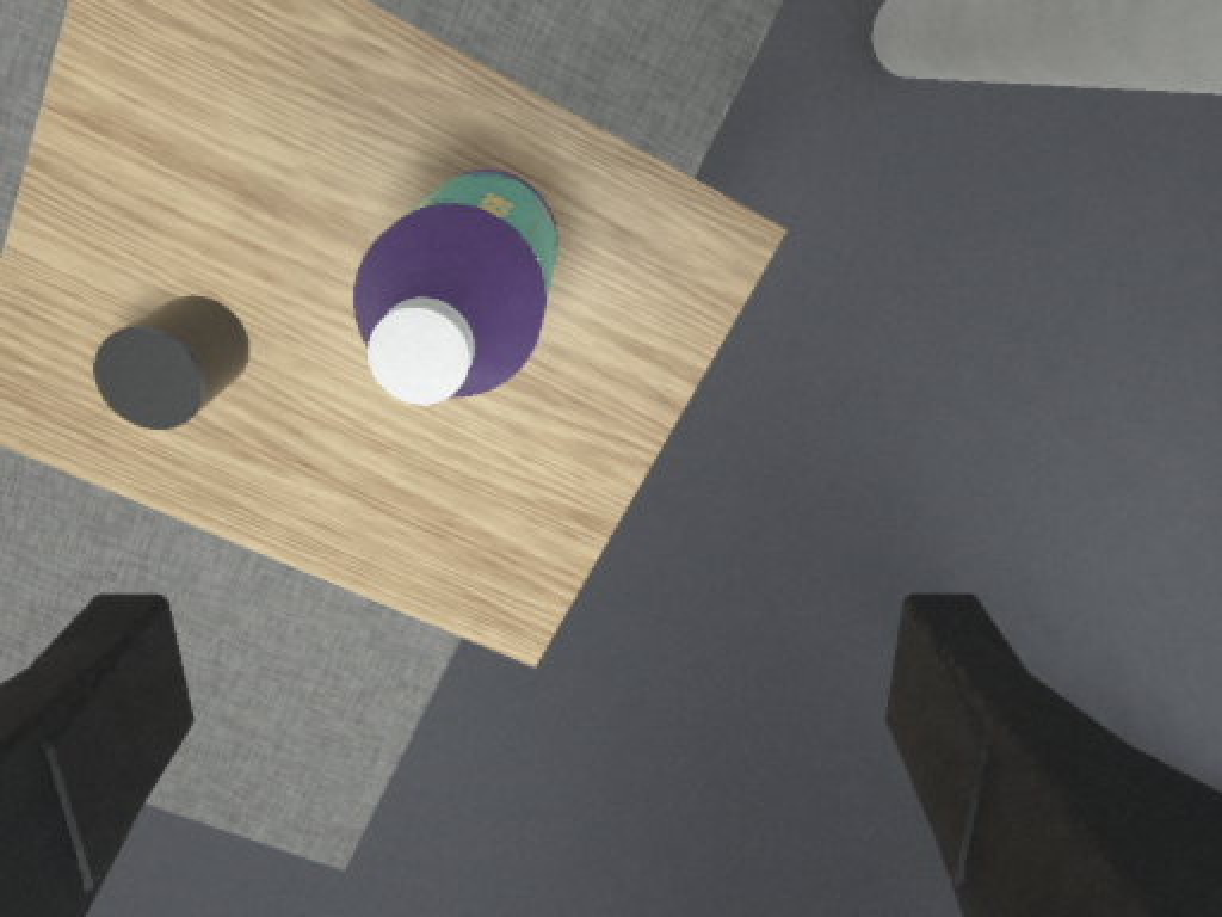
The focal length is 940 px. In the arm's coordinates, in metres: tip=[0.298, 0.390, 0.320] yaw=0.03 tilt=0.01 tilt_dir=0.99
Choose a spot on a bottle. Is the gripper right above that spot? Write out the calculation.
Bottle: pixel (457, 285)
Going straight down, the gripper lands at: (583, 217)
Error right in the picture ≈ -0.038 m
Error up in the picture ≈ 0.004 m
Picture right, in the arm's axes = (cos(yaw), sin(yaw)) = (cos(0.03), sin(0.03)) = (1.000, 0.030)
Picture up, in the arm's axes = (-sin(yaw), cos(yaw)) = (-0.030, 1.000)
Move = error right × picture right + error up × picture up = -0.038 × (1.000, 0.030) + 0.004 × (-0.030, 1.000) = (-0.038, 0.003) m
Goal = tip + move = (0.298, 0.390) + (-0.038, 0.003) = (0.260, 0.393) m
Length of the move = √((-0.038)² + 0.003²) = 0.038 m
Lined up (within 0.02 m)? 0.038 ≥ 0.02, so no
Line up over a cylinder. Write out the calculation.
Cylinder: pixel (170, 361)
Going straight down, the gripper lands at: (583, 217)
Error right in the picture ≈ -0.184 m
Error up in the picture ≈ -0.055 m
Picture right, in the arm's axes = (cos(yaw), sin(yaw)) = (cos(0.03), sin(0.03)) = (1.000, 0.030)
Picture up, in the arm's axes = (-sin(yaw), cos(yaw)) = (-0.030, 1.000)
Move = error right × picture right + error up × picture up = -0.184 × (1.000, 0.030) + (-0.055) × (-0.030, 1.000) = (-0.182, -0.061) m
Goal = tip + move = (0.298, 0.390) + (-0.182, -0.061) = (0.116, 0.329) m
Length of the move = √((-0.182)² + (-0.061)²) = 0.192 m
Lined up before the move (within 0.02 m)? 0.192 ≥ 0.02, so no
